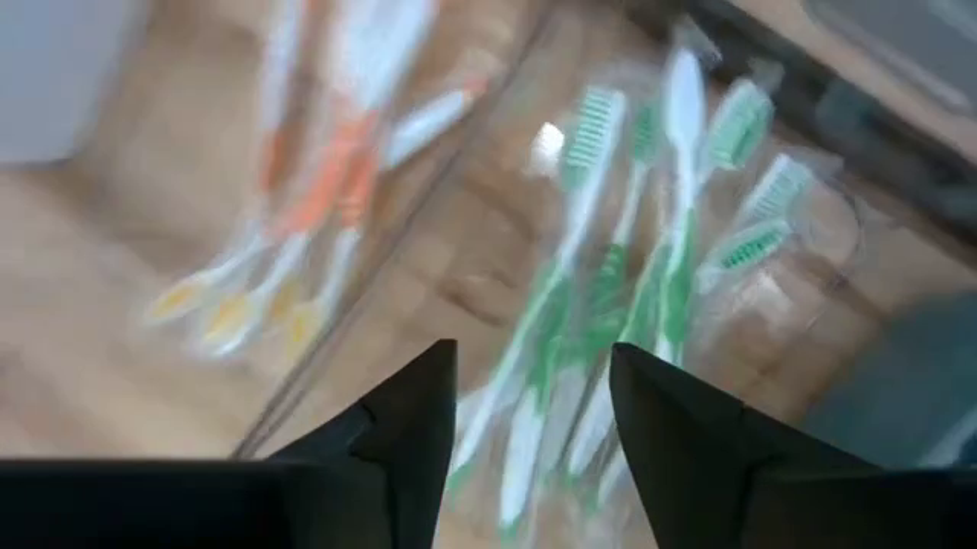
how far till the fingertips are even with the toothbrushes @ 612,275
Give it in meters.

0.110 m

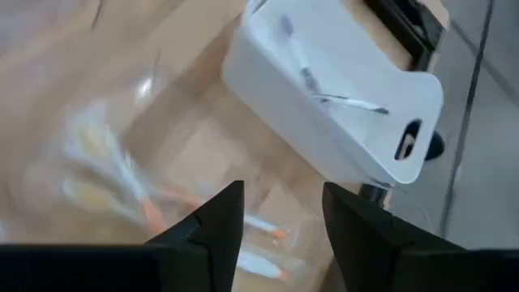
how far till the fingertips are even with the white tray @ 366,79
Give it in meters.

0.210 m

